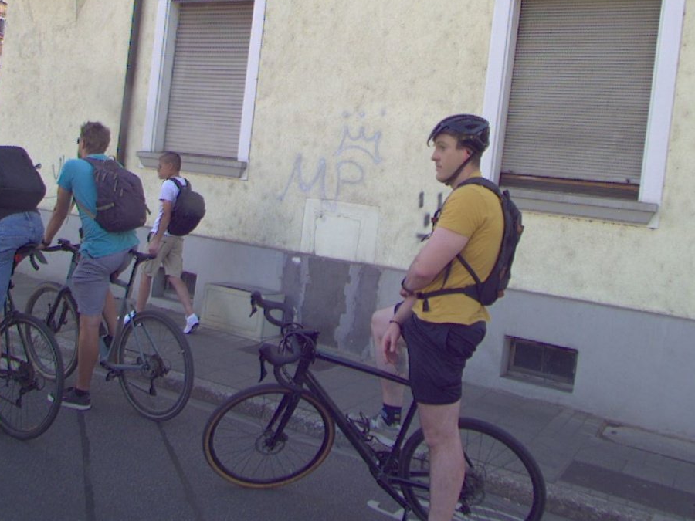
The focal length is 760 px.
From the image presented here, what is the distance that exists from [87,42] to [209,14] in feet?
5.83

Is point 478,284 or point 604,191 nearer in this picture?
point 478,284

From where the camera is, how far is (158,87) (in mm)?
8607

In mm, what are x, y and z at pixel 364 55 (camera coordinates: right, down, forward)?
(168, -1937, 7389)

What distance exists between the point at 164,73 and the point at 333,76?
2267mm

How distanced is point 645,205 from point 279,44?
3.91 meters

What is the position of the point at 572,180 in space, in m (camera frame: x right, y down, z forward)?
(1.94, -0.68, 6.75)

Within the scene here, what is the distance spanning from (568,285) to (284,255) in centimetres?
277

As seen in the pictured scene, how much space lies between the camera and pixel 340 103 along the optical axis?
752 centimetres

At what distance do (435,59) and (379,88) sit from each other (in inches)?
23.4

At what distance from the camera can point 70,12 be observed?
30.3ft

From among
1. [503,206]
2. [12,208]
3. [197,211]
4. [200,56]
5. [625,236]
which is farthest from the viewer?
[200,56]

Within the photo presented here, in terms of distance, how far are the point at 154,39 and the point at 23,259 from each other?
500 centimetres

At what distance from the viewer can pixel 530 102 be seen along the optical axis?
6830mm

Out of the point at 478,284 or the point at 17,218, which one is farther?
the point at 17,218

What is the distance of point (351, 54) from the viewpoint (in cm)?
744

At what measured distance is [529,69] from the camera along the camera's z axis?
685cm

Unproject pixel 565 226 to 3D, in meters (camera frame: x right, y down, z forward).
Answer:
(1.83, -0.29, 6.59)

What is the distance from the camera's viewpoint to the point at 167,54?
858 centimetres

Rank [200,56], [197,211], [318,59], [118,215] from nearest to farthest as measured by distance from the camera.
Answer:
[118,215] < [197,211] < [318,59] < [200,56]

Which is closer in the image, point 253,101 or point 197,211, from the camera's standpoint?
point 197,211

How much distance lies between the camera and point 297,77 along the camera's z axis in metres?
7.74

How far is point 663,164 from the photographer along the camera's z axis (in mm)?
6213
